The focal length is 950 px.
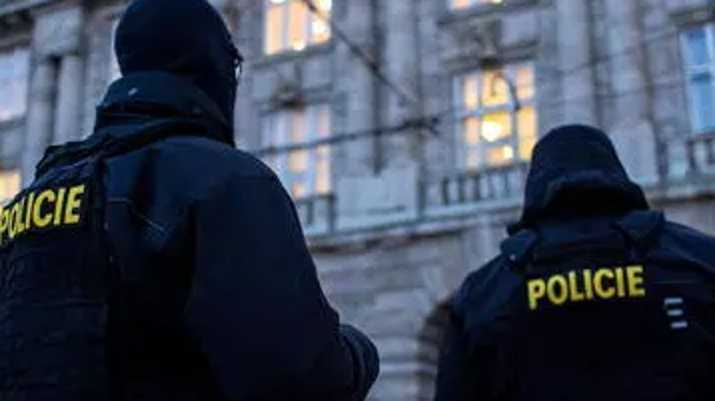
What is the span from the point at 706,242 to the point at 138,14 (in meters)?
2.12

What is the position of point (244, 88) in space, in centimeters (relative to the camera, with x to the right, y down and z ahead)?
(-249, -247, 2081)

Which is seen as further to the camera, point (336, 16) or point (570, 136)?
point (336, 16)

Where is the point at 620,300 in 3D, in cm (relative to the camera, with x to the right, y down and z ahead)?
(92, 35, 335)

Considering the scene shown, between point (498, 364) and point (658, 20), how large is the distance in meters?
14.7

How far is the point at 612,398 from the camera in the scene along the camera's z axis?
10.7ft

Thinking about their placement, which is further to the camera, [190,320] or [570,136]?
[570,136]

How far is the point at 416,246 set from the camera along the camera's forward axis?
57.3ft

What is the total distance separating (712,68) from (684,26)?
95 cm

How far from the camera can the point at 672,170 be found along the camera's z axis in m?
15.9

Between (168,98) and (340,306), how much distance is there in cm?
1560

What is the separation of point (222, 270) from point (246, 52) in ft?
63.5

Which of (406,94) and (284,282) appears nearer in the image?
(284,282)

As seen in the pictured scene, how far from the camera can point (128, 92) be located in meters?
2.46

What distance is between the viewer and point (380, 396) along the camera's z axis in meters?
17.2

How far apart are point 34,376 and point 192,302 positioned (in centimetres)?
40

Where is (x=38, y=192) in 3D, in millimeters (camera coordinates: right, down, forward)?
(-772, -20, 2291)

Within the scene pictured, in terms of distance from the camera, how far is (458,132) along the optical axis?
18.2 m

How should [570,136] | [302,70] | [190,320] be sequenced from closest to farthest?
[190,320] → [570,136] → [302,70]

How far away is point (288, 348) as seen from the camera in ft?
6.27

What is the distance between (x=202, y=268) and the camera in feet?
6.51

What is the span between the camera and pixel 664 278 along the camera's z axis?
10.9 ft

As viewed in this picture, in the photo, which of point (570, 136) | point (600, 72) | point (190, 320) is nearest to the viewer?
point (190, 320)
